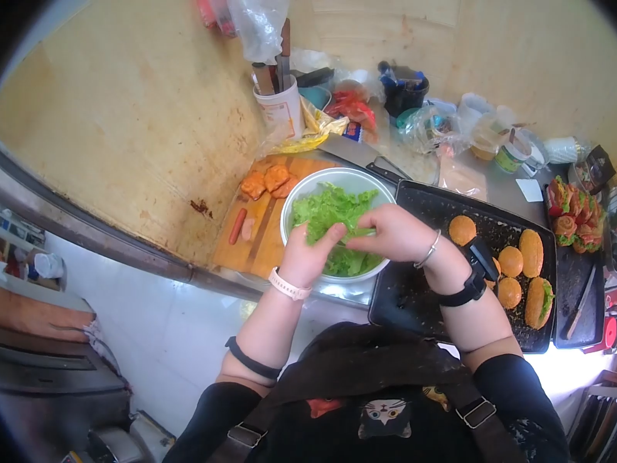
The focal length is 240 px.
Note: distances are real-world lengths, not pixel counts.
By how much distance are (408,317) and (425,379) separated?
0.337 metres

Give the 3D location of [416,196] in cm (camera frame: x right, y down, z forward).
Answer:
(29.3, -9.7, 59.6)

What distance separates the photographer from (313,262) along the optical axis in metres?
0.318

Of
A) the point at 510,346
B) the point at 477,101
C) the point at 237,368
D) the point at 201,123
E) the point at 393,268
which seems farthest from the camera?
the point at 477,101

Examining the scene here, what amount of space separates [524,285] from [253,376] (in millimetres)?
729

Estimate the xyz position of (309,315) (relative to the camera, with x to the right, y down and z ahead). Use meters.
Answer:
(0.002, 0.463, 1.264)

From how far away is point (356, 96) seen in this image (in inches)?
27.13

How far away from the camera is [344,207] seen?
54.1 cm

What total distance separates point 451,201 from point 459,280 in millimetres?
425

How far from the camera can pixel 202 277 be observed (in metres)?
0.623

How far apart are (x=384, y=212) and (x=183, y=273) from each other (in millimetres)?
490

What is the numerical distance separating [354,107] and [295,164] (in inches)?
10.10

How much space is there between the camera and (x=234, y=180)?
66.3 cm

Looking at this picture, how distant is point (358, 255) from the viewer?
463 mm

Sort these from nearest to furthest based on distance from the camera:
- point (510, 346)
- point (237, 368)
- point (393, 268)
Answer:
point (510, 346) < point (237, 368) < point (393, 268)

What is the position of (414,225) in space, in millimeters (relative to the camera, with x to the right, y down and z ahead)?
(129, -8, 272)

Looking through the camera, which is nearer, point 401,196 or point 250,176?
point 401,196

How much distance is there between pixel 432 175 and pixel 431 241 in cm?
44.7

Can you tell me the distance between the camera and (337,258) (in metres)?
0.470

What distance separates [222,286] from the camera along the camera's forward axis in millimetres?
713

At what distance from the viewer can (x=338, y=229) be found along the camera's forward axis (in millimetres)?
322

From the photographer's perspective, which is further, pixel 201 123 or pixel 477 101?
pixel 477 101

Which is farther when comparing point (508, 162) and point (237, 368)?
point (508, 162)
